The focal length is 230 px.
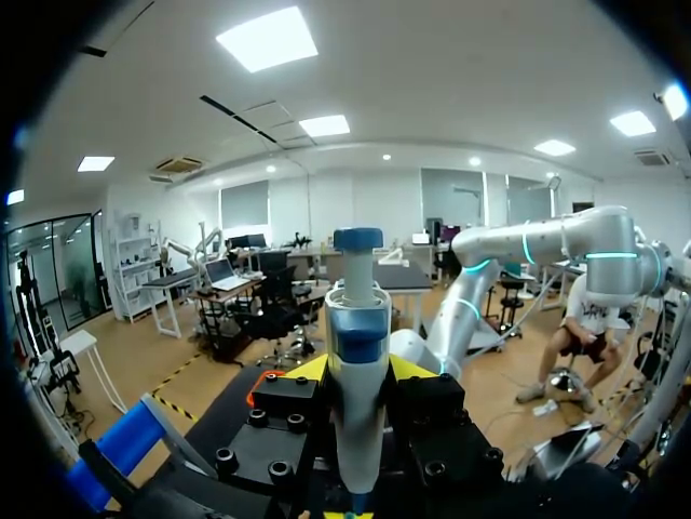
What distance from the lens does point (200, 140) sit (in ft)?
7.30

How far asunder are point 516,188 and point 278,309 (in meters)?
5.97

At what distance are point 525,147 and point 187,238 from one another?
23.997 feet

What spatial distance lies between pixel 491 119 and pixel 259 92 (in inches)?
107.28

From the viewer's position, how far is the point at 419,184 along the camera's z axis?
487.3 centimetres

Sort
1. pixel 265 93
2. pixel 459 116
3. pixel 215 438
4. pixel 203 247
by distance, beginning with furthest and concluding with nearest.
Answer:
pixel 203 247, pixel 459 116, pixel 265 93, pixel 215 438

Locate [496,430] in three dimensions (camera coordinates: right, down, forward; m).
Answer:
(0.918, 1.057, 1.022)

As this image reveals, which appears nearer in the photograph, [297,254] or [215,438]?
[215,438]

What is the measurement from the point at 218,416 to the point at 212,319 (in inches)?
91.78

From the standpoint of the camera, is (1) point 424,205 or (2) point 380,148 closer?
(2) point 380,148

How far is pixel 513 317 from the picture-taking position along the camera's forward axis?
209.7 cm

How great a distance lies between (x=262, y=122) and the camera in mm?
2264

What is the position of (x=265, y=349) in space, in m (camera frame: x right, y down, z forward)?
(-0.981, 0.852, 2.223)

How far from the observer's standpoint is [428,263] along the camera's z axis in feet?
16.36

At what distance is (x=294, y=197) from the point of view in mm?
5169

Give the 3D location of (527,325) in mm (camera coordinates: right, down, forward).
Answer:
(2212, 721, 2309)

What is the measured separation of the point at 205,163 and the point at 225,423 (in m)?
4.38

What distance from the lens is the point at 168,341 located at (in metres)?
2.18

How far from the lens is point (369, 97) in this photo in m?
1.95

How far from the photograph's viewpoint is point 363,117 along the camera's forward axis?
245.9cm

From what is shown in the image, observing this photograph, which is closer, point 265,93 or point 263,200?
point 265,93

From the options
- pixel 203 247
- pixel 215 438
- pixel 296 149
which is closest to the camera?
pixel 215 438

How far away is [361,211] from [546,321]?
427.0 cm
